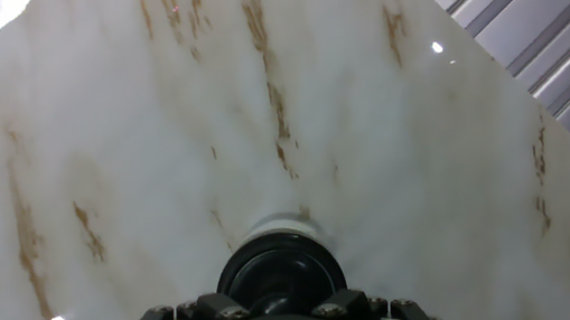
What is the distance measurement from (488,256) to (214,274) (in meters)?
0.19

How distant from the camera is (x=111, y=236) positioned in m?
0.35

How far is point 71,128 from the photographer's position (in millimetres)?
355

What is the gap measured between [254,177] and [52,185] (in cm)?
14.1

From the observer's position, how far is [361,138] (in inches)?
13.88

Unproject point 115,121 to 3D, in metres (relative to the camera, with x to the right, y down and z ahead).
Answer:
(-0.118, -0.027, 0.355)

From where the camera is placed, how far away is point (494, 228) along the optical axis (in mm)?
351

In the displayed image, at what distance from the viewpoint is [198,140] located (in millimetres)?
354

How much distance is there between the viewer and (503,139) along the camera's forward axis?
1.152 ft

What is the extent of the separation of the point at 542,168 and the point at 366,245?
0.13 metres

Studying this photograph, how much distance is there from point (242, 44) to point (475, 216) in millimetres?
202

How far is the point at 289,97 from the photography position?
354mm

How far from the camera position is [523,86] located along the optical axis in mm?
352

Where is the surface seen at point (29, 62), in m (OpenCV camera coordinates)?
(-0.178, -0.068, 0.356)

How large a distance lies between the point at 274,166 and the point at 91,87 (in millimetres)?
139

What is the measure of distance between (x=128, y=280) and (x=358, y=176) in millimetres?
176

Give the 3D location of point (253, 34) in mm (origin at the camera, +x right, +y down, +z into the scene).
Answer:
(-22, -88, 354)

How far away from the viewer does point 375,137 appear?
35.2 cm
